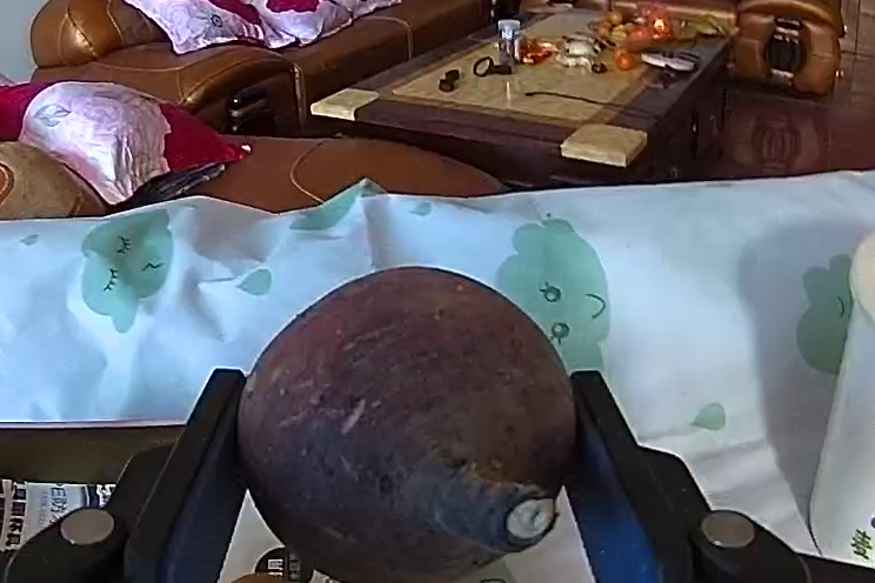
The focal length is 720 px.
Prompt: Give your best guess for how wide the dark brown round fruit seen at x=408, y=417 is. Answer in millimetres. Tell me briefly.
Response: The dark brown round fruit seen at x=408, y=417: about 48 mm.

Prompt: Report the depth value at the dark brown round fruit seen at x=408, y=417. Answer in millimetres. Tell me briefly.
Response: It's 89 mm away.

